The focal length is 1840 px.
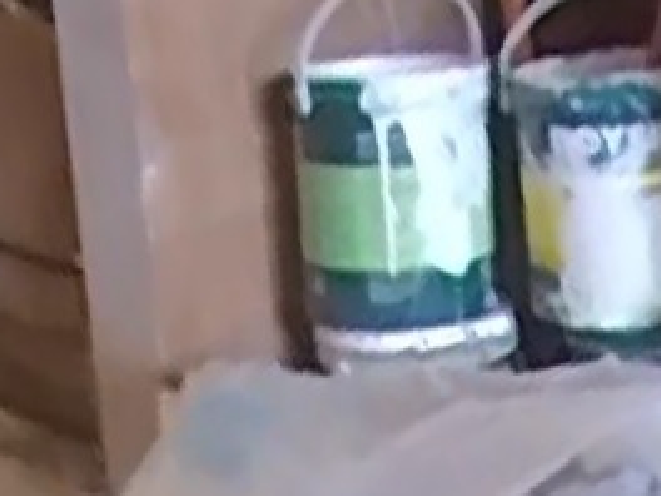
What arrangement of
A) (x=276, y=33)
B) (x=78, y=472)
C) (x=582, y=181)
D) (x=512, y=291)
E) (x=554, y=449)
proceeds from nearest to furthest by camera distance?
(x=554, y=449) → (x=582, y=181) → (x=512, y=291) → (x=276, y=33) → (x=78, y=472)

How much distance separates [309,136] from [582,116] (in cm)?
25.2

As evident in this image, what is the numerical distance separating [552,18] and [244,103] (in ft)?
1.025

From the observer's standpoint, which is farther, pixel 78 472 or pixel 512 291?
pixel 78 472

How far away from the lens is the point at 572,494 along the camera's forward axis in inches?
45.94

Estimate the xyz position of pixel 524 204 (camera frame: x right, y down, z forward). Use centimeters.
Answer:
(16.9, -3.8, 159.0)

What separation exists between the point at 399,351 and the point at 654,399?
0.391 metres

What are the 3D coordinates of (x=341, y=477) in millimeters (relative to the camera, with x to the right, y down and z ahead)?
(8, 148, 1199)

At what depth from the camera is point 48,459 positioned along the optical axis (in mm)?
2129

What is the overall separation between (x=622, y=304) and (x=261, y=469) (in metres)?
0.422

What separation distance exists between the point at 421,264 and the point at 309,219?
0.378 feet

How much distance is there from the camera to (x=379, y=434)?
1275 mm

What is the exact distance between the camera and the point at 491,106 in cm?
159.1

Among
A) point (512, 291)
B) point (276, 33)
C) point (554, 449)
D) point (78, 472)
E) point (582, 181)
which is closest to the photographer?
point (554, 449)

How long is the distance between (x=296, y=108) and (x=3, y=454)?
691mm

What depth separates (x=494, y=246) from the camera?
160.2 centimetres

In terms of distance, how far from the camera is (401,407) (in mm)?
1351

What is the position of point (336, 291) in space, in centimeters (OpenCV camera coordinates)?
(0.6, 3.8, 161.2)

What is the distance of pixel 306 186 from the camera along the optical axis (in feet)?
5.302

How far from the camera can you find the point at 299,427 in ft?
4.165

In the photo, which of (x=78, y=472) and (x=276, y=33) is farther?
(x=78, y=472)

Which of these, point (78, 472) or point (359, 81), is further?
point (78, 472)

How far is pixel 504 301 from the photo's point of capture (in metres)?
1.612
